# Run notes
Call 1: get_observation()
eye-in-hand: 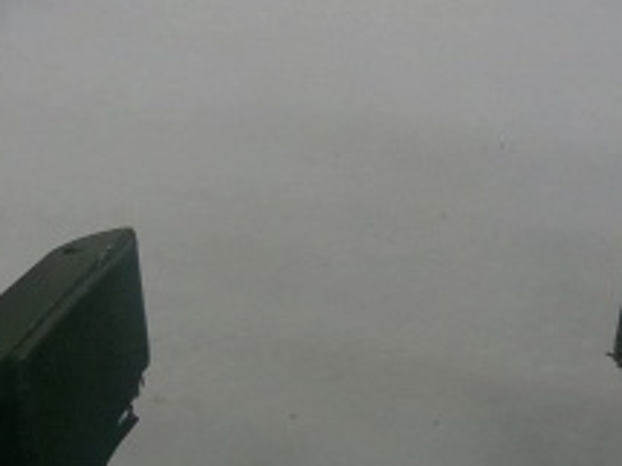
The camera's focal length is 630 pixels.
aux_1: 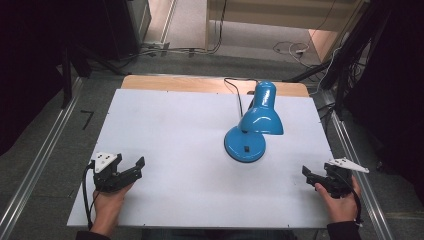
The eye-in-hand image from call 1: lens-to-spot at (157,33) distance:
186 millimeters
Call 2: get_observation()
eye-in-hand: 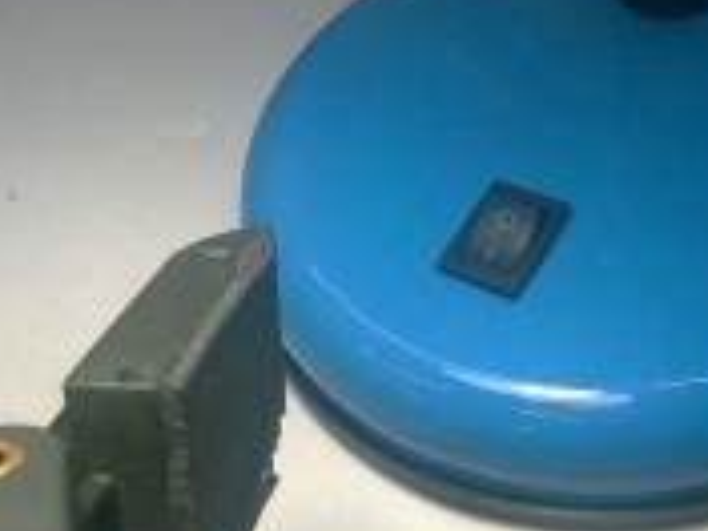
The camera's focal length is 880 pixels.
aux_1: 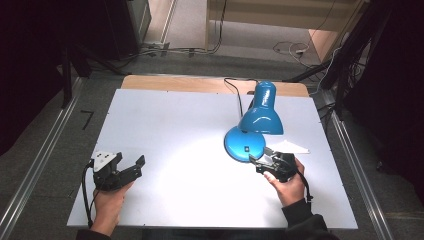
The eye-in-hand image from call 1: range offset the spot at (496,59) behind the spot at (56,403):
104 millimeters
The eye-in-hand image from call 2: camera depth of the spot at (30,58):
251 millimeters
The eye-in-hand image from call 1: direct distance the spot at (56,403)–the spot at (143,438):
57 millimeters
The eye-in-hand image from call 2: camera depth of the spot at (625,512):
135 millimeters
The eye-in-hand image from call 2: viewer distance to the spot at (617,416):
127 millimeters
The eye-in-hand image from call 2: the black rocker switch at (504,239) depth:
144 millimeters
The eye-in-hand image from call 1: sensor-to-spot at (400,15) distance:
185 millimeters
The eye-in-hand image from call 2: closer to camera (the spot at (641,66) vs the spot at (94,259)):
The spot at (641,66)
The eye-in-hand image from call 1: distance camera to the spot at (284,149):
161 millimeters
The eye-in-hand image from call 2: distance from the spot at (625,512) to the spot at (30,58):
199 millimeters
